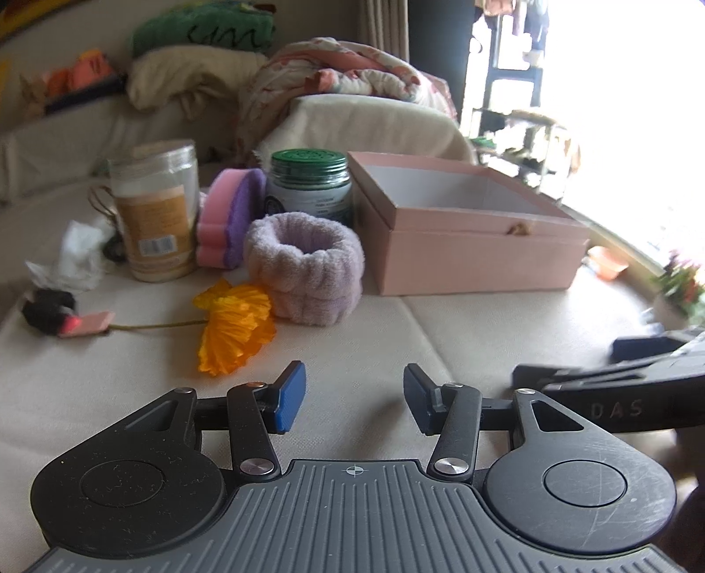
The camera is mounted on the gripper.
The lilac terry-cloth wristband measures 7.1 cm across.
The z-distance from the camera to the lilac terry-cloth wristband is 17.7 cm.
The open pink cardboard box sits 22.3 cm from the camera.
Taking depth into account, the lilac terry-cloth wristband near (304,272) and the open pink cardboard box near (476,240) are 12.6 cm apart.
